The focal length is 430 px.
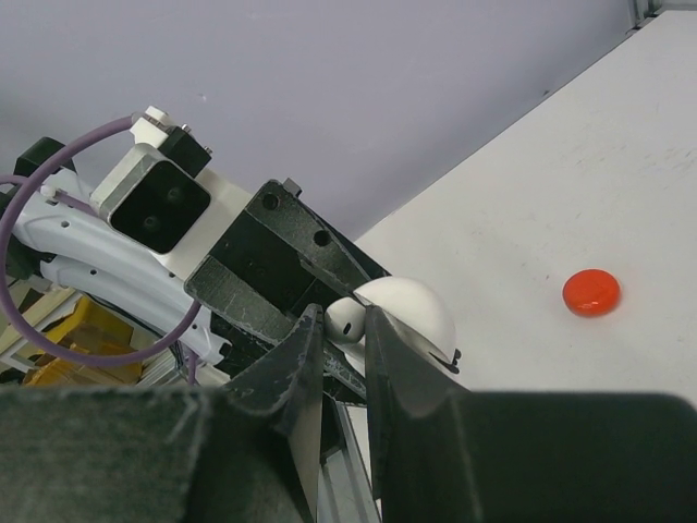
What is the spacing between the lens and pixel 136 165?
7.71 inches

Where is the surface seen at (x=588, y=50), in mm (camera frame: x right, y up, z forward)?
(419, 375, 736)

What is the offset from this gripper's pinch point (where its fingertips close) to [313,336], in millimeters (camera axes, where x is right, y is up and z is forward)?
(-8, -1, -37)

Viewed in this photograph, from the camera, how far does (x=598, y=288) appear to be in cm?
39.9

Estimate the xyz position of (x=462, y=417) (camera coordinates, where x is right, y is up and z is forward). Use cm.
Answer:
(0.9, -1.3, 3.5)

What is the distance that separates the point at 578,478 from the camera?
0.099ft

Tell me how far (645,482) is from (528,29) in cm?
82.2

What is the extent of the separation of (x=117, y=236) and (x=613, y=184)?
0.526m

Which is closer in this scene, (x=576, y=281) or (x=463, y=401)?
(x=463, y=401)

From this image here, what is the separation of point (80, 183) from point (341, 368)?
1.045ft

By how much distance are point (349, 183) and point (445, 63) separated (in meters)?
0.253

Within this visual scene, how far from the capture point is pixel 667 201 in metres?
0.437

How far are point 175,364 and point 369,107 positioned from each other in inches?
22.91

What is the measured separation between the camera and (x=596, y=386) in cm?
36.2

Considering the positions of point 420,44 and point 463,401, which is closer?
point 463,401

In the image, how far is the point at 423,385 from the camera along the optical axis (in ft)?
0.265

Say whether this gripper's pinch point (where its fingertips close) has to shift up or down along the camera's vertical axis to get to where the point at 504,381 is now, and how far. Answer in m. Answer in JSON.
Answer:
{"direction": "down", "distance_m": 0.097}

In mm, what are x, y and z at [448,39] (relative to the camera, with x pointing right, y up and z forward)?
(156, 358, 670)

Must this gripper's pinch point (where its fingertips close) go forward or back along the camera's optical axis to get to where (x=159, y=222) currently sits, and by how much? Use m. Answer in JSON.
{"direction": "forward", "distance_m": 0.058}

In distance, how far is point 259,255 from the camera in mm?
215

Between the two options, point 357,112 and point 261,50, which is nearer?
point 261,50

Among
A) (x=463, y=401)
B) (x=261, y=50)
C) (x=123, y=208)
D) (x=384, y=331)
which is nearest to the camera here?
(x=463, y=401)

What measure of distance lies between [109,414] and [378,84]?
0.717 meters

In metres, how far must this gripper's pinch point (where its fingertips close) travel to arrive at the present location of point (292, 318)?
0.053

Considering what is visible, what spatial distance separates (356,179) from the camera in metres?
0.760

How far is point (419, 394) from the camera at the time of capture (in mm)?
75

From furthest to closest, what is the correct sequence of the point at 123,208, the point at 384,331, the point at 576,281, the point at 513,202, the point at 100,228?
the point at 513,202
the point at 576,281
the point at 100,228
the point at 123,208
the point at 384,331
